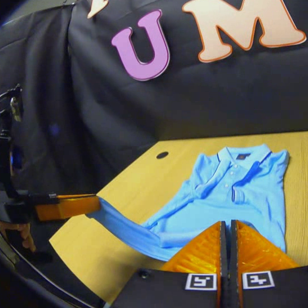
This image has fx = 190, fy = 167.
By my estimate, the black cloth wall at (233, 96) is 53.7 cm from the camera.
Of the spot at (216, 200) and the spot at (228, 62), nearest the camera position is the spot at (216, 200).
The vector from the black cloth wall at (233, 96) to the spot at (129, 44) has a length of 49.2 cm.
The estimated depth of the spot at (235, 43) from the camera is 42.4 cm.
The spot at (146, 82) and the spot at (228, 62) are 34.2 cm apart.
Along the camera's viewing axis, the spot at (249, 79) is 46.9 cm out.
